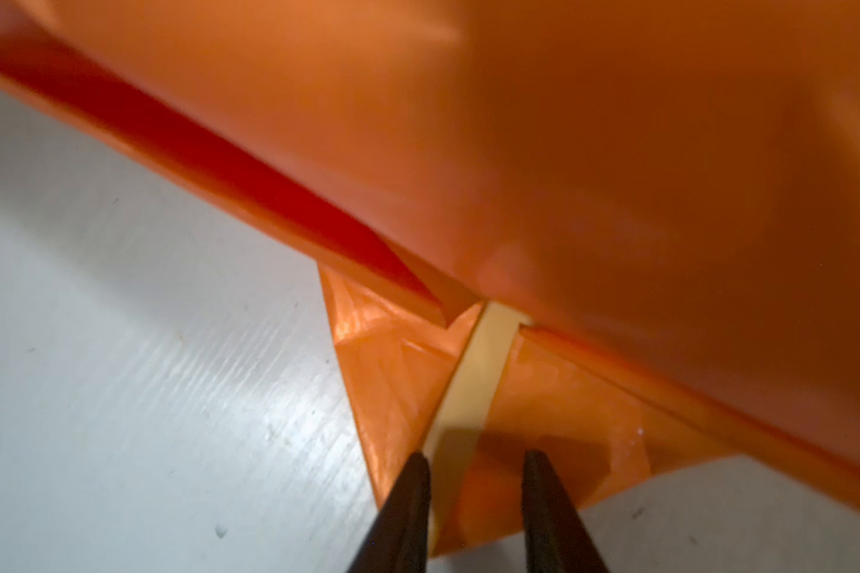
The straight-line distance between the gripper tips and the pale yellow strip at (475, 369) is 23 millimetres.
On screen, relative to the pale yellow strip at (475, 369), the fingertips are lower.
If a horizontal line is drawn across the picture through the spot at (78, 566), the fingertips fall above it.
